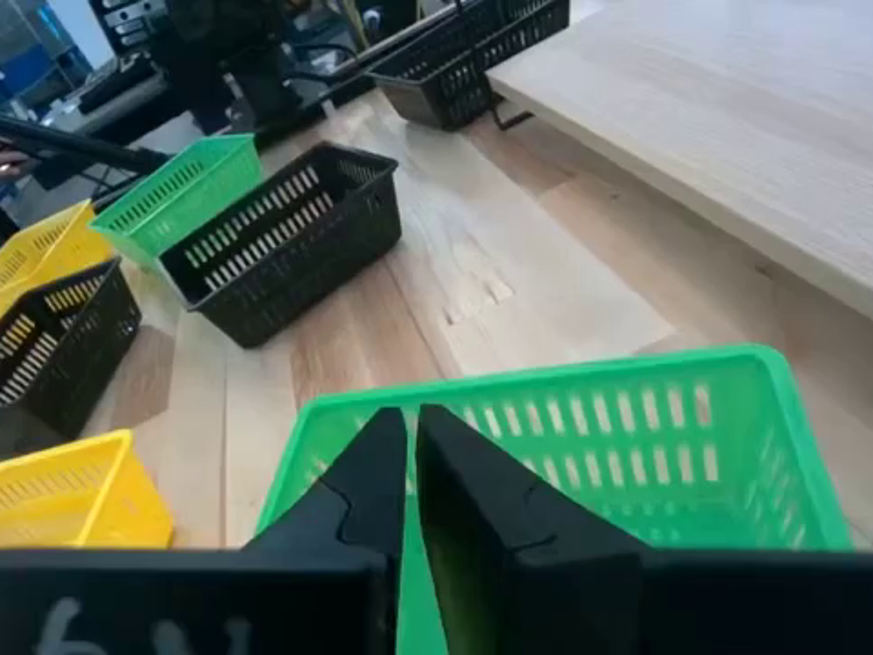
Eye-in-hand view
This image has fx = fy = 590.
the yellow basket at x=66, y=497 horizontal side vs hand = left
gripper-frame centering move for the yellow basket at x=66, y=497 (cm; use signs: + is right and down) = -16, +13
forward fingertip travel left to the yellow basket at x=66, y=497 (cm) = 15
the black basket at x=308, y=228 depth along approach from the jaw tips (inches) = 10
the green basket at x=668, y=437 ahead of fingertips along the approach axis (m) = 0.06
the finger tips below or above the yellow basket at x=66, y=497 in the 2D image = above
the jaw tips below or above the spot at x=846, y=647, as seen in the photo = above
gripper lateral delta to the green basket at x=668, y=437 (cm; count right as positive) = +8
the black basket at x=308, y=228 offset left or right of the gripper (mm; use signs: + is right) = -39
